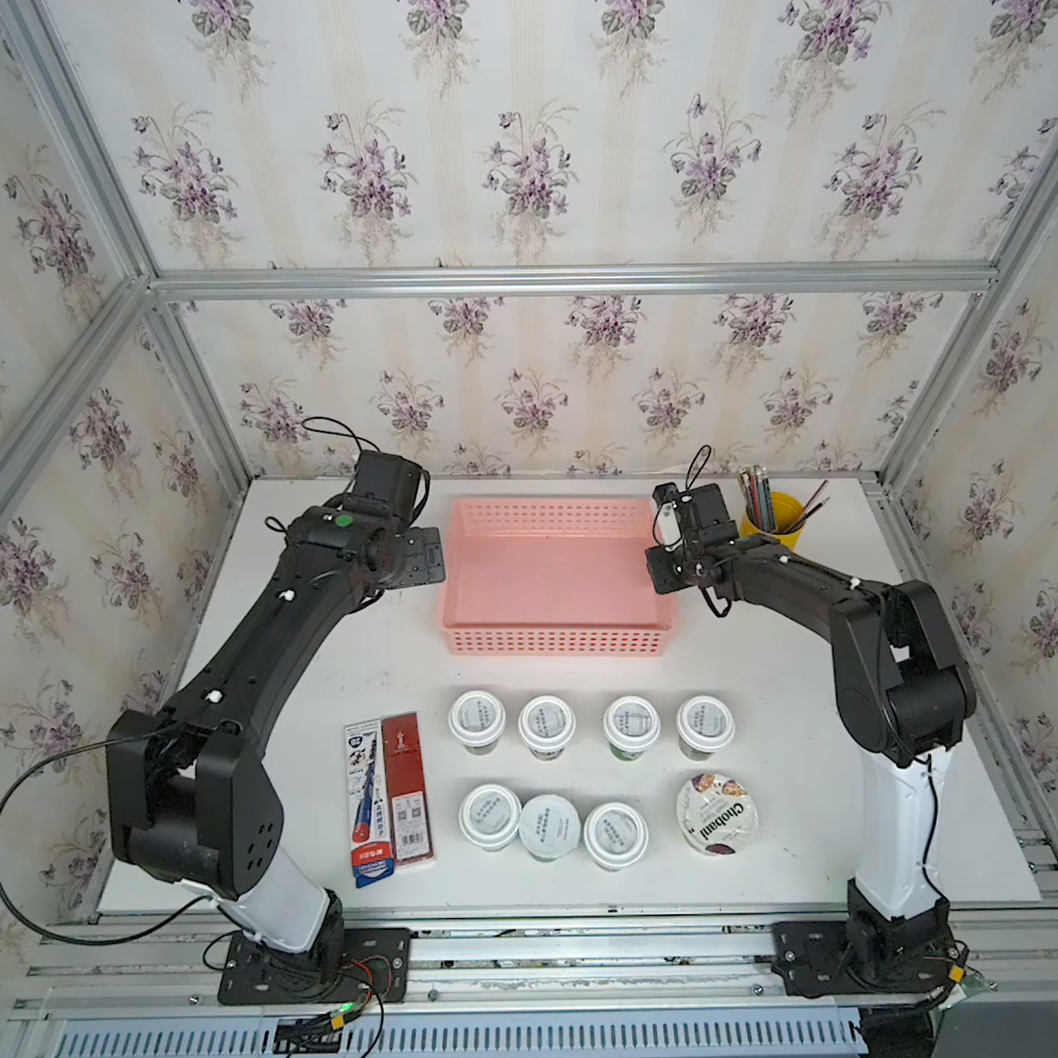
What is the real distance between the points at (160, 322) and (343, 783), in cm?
70.2
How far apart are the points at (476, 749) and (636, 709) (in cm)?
21.4
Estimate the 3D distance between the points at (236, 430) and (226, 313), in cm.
22.5
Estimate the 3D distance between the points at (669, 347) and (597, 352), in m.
0.11
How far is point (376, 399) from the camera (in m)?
1.14
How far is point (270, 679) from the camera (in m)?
0.57
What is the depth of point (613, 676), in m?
0.98
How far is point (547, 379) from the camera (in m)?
1.13
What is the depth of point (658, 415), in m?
1.19
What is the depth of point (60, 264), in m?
0.81
